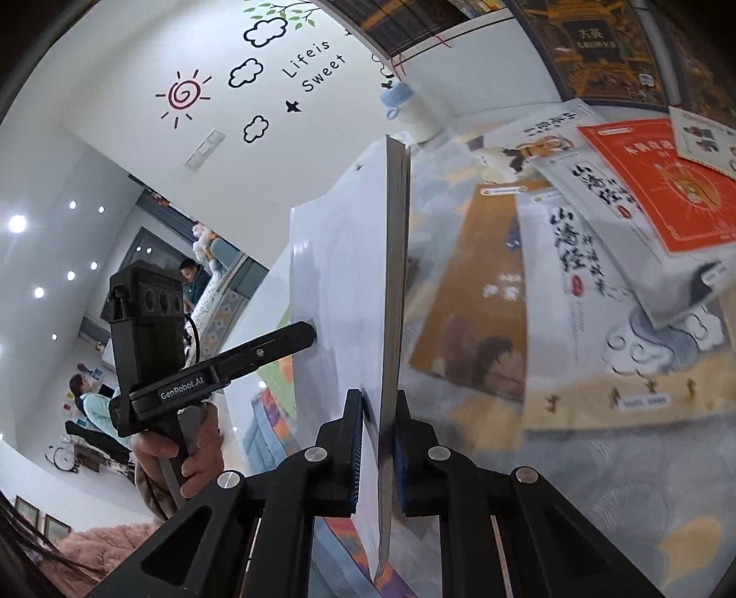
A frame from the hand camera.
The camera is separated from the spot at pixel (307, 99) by 125.4 cm.
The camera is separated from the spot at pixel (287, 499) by 5.8 cm.
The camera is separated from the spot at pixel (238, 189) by 128.2 cm.
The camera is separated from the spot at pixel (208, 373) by 14.1 cm.
